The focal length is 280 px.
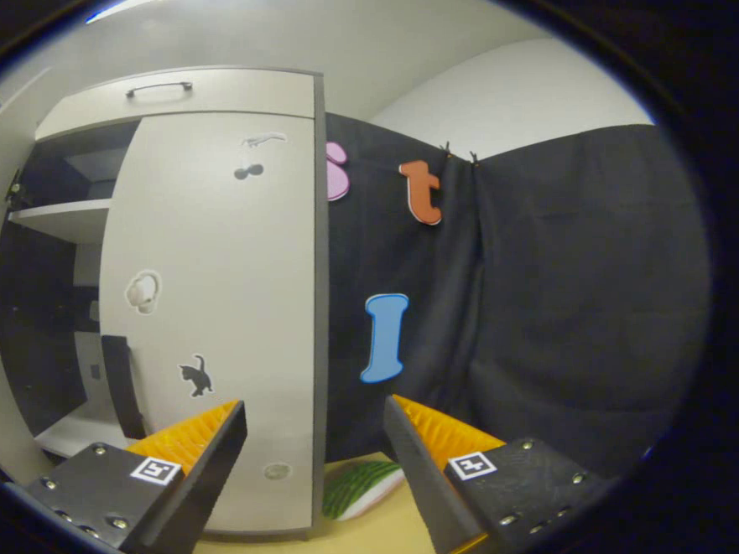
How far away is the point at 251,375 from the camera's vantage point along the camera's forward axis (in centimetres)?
26.5

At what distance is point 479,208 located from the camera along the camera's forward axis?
108.8 cm

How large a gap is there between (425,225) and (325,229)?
677 millimetres

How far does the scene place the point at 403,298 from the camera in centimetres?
87.4

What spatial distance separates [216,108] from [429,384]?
1.073m

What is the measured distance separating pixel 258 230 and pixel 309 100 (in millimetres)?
273

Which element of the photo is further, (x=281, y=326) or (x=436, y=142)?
(x=436, y=142)

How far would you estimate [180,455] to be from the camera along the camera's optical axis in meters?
0.065

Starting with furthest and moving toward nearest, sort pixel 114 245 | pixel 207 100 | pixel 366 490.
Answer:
pixel 366 490 > pixel 207 100 > pixel 114 245

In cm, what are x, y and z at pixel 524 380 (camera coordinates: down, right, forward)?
(40.4, 59.7, 81.5)

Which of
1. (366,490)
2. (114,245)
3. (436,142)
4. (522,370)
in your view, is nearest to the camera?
(114,245)

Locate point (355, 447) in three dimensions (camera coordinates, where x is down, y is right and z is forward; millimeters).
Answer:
(689, -16, 794)

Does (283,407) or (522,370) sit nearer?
(283,407)

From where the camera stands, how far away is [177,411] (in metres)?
0.212

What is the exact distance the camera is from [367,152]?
0.853 m

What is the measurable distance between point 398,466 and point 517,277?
82.5 cm

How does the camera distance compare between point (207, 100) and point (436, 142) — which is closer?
point (207, 100)

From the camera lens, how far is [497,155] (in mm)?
1021

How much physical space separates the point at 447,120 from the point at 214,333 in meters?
1.795

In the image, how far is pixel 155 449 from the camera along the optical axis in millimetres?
61

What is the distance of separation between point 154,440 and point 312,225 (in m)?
0.293

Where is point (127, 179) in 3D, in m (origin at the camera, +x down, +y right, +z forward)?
(-0.141, -0.273, 0.203)

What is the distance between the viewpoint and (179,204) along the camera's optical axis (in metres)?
0.239
